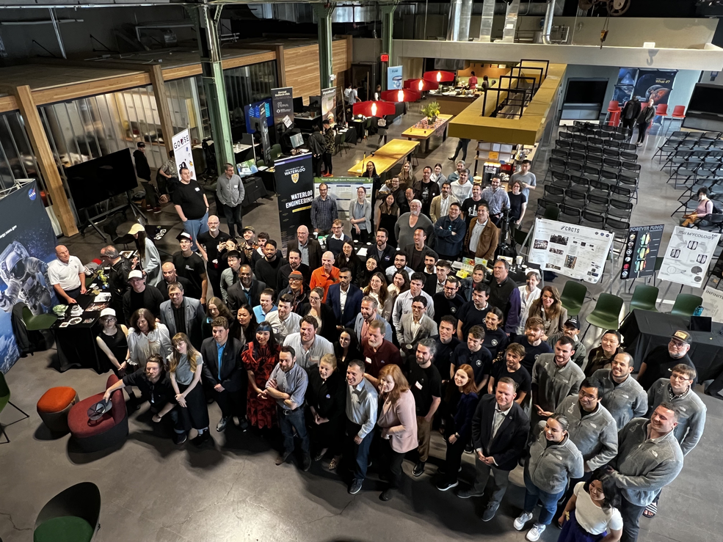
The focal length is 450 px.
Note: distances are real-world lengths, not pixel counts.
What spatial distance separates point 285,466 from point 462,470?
5.68 ft

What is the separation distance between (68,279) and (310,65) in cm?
1282

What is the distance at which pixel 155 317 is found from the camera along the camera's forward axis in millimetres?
5129

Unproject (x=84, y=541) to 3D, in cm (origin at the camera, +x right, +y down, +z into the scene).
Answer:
(-206, 201, 337)

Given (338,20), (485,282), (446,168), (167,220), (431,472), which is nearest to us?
(431,472)

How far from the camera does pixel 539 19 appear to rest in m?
18.6

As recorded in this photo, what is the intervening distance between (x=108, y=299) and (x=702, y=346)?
717cm

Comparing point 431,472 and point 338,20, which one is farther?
point 338,20

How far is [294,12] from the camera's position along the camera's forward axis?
790 inches

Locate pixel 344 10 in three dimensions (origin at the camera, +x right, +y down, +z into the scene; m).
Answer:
(-0.76, -11.75, 20.48)

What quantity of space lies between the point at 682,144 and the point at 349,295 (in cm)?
1341

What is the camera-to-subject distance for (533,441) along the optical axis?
387 cm

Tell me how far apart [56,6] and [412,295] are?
6.56 metres

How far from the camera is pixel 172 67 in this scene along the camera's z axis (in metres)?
10.8

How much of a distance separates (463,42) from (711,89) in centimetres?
923

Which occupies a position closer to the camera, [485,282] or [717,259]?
[485,282]

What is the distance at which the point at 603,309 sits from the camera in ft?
19.6

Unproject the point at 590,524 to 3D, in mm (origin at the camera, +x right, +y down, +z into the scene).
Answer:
(1490, 1647, 2955)

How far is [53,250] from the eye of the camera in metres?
6.77

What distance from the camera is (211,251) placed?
5895 millimetres

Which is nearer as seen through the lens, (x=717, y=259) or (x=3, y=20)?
(x=717, y=259)

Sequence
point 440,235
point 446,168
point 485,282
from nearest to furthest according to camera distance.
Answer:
point 485,282 → point 440,235 → point 446,168

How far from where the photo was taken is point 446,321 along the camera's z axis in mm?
4102
